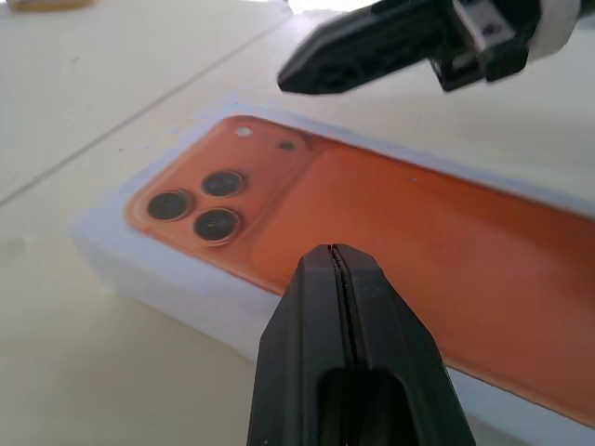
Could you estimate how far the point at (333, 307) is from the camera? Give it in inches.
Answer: I'd estimate 2.6 inches.
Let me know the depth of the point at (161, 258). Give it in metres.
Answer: It's about 0.111 metres away.
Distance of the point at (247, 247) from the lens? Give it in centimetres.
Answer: 11.4 centimetres, roughly.
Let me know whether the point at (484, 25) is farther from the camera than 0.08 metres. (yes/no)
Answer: yes
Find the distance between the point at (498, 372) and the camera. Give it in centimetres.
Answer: 8.5 centimetres from the camera.
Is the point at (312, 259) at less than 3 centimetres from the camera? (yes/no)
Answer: no
